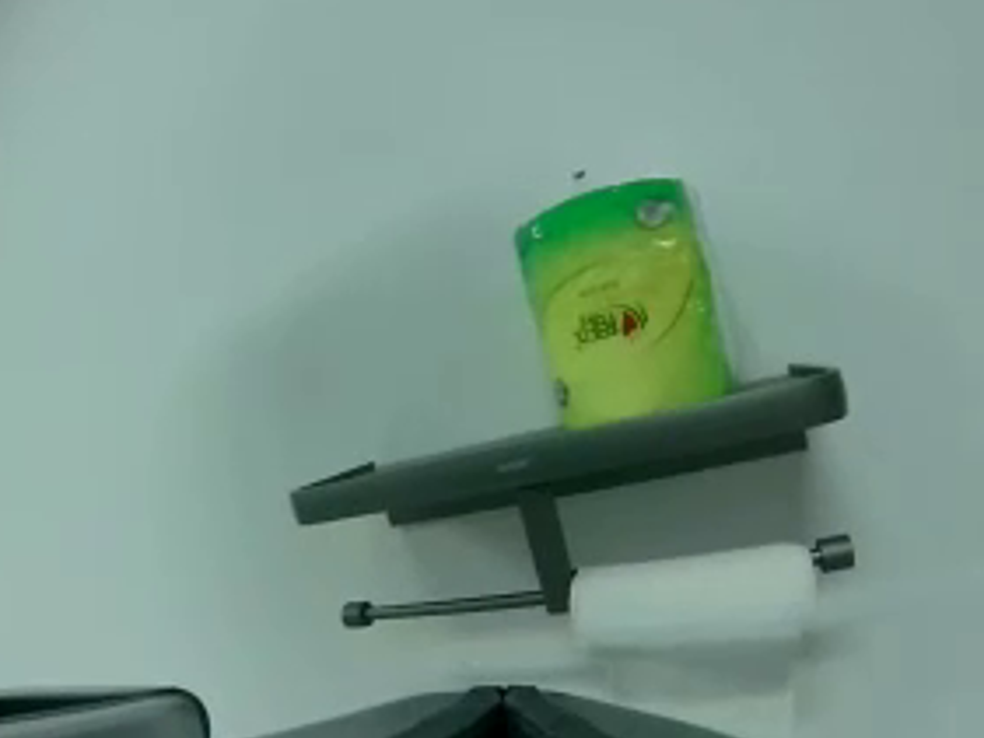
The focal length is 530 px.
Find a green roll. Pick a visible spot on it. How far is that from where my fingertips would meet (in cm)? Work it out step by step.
Where the fingertips would meet: at (478, 663), depth ≈ 10.7 cm
Green roll: at (614, 264), depth ≈ 22.0 cm
Ahead = object depth - fingertip depth = 22.0 - 10.7 = 11.3 cm
Right of the fingertips ≈ 5.1 cm
Down from the fingertips ≈ -11.8 cm
Distance = √(ahead² + right² + down²) = √(11.3² + 5.1² + (-11.8)²) = 17.1 cm
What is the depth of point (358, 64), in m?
0.335
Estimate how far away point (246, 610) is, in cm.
44.7
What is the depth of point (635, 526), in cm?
31.3
